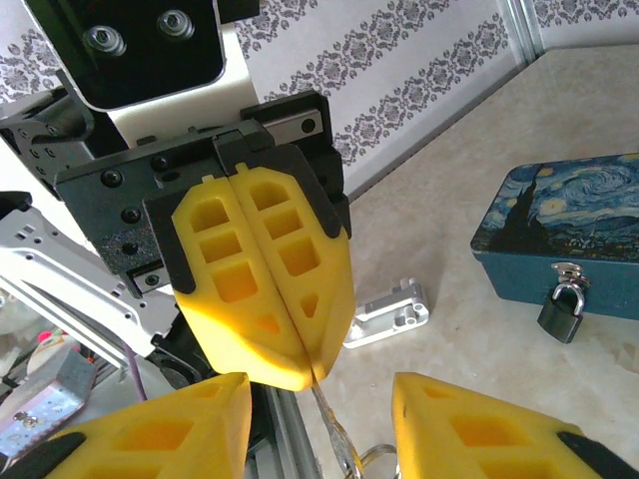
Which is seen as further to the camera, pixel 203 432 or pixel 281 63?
pixel 281 63

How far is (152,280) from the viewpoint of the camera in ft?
0.538

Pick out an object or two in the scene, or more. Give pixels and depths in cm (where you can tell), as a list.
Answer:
- blue painted tin (559, 225): 33.4 cm
- small black padlock (561, 308): 32.9 cm
- key (334, 427)
- white bracket (389, 312): 45.2 cm
- wire ring (377, 461)

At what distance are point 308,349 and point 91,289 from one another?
14.87 inches

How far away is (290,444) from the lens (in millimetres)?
415

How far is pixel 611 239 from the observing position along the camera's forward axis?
297 millimetres

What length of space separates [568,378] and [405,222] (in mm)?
325

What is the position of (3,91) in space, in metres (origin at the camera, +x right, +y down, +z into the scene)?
(-0.454, -0.219, 0.558)

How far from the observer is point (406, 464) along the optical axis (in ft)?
0.268

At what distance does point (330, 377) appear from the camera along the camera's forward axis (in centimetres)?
45.6

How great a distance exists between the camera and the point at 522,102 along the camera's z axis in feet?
2.156

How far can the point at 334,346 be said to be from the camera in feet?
0.345

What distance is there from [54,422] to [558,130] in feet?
3.183

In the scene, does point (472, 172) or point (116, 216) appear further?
point (472, 172)

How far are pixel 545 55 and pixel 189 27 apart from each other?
83.1 cm

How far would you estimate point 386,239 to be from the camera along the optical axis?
59.5 centimetres

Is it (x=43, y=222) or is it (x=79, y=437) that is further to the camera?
(x=43, y=222)

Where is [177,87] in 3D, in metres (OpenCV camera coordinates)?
(-0.044, -0.048, 0.120)
